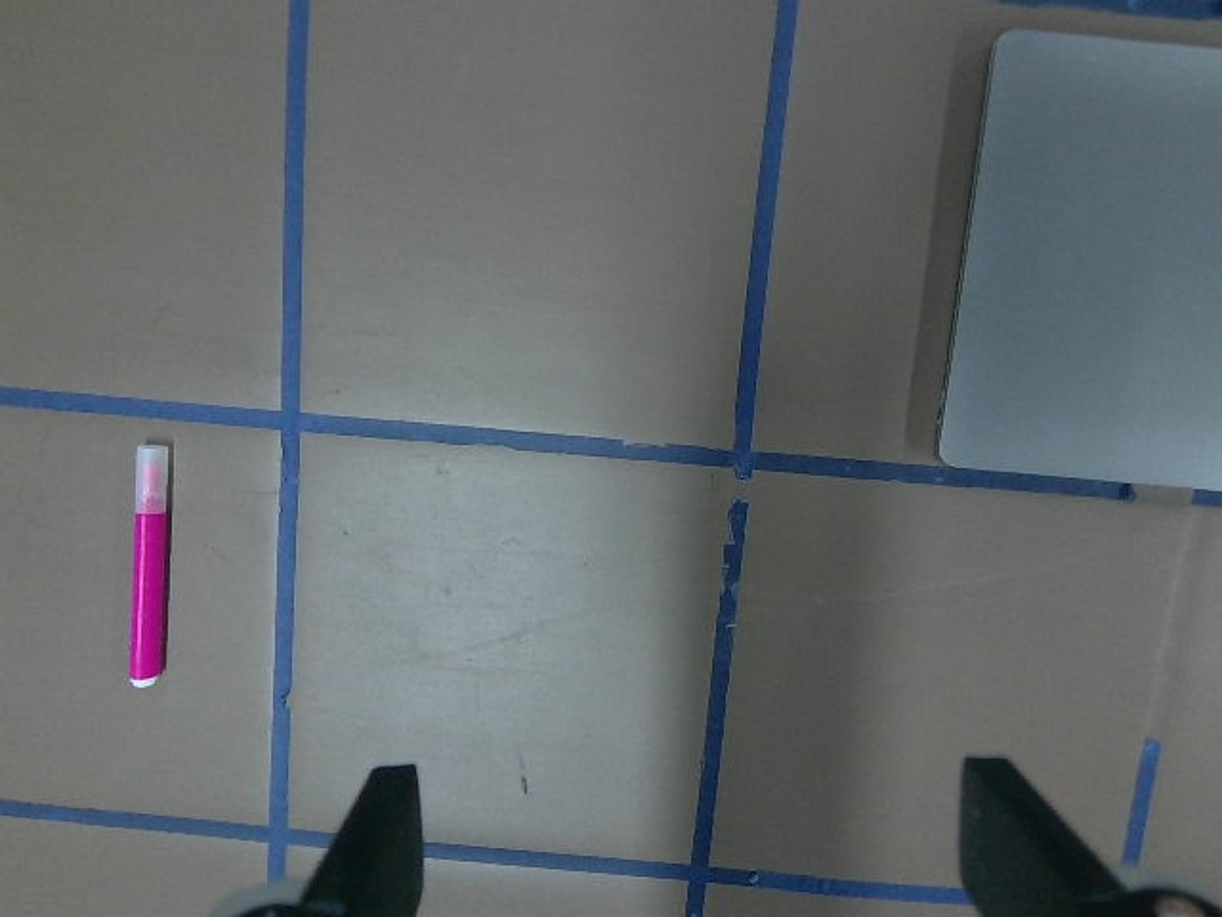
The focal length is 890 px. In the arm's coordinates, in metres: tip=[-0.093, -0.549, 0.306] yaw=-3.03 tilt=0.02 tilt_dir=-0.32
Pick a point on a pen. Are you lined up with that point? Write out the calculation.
Pen: at (149, 530)
Going straight down, the gripper lands at: (652, 506)
Offset right in the picture ≈ -0.271 m
Offset up in the picture ≈ -0.008 m
Picture right, in the arm's axes = (cos(yaw), sin(yaw)) = (cos(-3.03), sin(-3.03)) = (-0.994, -0.111)
Picture up, in the arm's axes = (-sin(yaw), cos(yaw)) = (0.111, -0.994)
Move = offset right * picture right + offset up * picture up = -0.271 * (-0.994, -0.111) + (-0.008) * (0.111, -0.994) = (0.268, 0.038) m
New position = tip + move = (-0.093, -0.549) + (0.268, 0.038) = (0.175, -0.511) m
Length of the move = sqrt(0.268^2 + 0.038^2) = 0.271 m
Lined up (within 0.02 m)? 0.271 >= 0.02, so no
